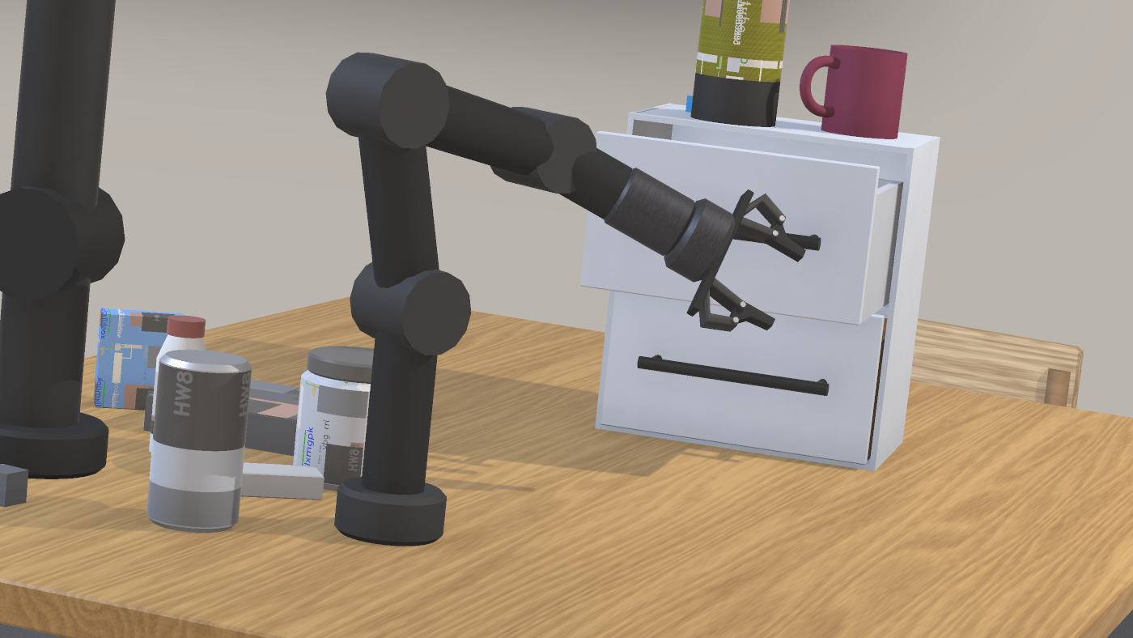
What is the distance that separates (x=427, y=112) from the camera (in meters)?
2.100

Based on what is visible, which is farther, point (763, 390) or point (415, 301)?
point (763, 390)

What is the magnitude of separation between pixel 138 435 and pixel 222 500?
0.332m

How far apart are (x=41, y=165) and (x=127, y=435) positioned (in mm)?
296

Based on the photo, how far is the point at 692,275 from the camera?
2368 millimetres

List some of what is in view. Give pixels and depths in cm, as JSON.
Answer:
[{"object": "can", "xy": [198, 440], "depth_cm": 211.6}, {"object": "mug", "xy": [859, 91], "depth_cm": 263.4}]

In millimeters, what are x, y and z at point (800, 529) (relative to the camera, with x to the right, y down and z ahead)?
(184, 166, 2349)

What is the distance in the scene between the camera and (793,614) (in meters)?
2.076

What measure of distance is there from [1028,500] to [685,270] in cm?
40.7

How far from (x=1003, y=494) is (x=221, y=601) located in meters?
0.869

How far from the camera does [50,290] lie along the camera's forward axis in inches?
87.65

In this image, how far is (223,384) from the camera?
2.114 metres

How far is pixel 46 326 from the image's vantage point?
2.249 meters

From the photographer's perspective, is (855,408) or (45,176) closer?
(45,176)

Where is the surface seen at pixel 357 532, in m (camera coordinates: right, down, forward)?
(-0.151, 0.154, 2.153)

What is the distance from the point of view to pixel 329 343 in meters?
2.980

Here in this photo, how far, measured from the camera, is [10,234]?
2228mm

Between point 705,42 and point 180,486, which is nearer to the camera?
point 180,486
